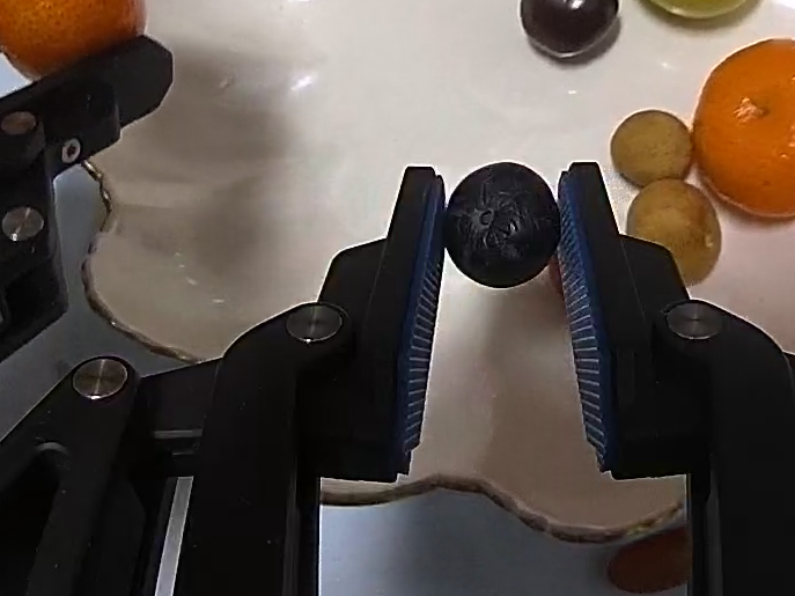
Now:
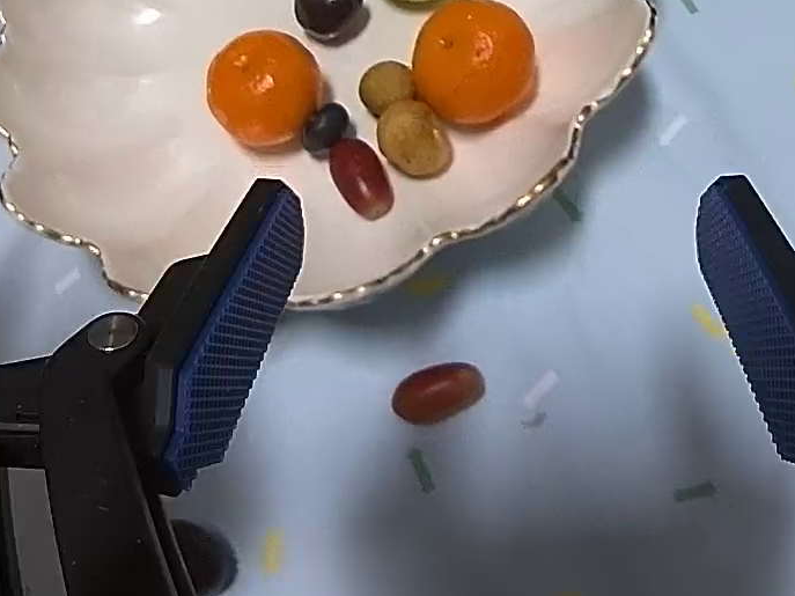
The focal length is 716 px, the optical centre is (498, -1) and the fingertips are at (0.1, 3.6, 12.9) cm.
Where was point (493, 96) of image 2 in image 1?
out of view
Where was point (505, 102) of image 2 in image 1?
out of view
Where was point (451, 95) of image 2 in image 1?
[759, 185]
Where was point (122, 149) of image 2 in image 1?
[265, 181]
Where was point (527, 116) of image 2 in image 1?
out of view
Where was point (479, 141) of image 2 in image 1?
[768, 234]
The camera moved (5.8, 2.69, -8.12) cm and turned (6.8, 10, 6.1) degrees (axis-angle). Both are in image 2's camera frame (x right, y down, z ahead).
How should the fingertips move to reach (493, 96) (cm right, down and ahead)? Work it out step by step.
Same point in image 1: out of view, so can't triangulate
Estimated depth ≈ 25.4 cm
Right of the camera = (x - centre x) * depth / focal length = (493 - 498) * 25.4 / 716 = -0.2 cm
Down from the camera = (y - centre y) * depth / focal length = (96 - (-1)) * 25.4 / 716 = 3.4 cm
Offset = (right, down, depth) - fingertips = (-0.2, 3.4, 25.4) - (0.1, 3.6, 12.9) = (-0.3, -0.2, 12.5) cm
Between the fingers? no
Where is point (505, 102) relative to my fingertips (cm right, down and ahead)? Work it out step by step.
Same point in image 1: out of view, so can't triangulate
Estimated depth ≈ 25.6 cm
Right of the camera = (x - centre x) * depth / focal length = (505 - 498) * 25.6 / 716 = 0.3 cm
Down from the camera = (y - centre y) * depth / focal length = (102 - (-1)) * 25.6 / 716 = 3.7 cm
Offset = (right, down, depth) - fingertips = (0.3, 3.7, 25.6) - (0.1, 3.6, 12.9) = (0.2, 0.1, 12.7) cm
Between the fingers? no
